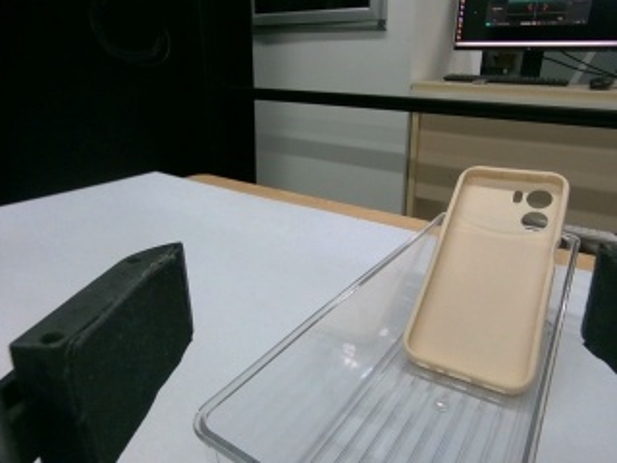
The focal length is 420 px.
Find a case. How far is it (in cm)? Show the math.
Pixel: (486, 274)
Edges: (432, 263), (549, 287)
Apparent size = sqrt((549 - 432)**2 + (287 - 263)**2) = 119 px
Actual size ~ 7.6 cm
Depth = focal length * actual size / apparent size = 420 * 7.6 / 119 = 26.8 cm
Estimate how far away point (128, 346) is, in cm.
6.9
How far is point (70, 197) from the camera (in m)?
0.583
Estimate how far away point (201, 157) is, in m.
1.647
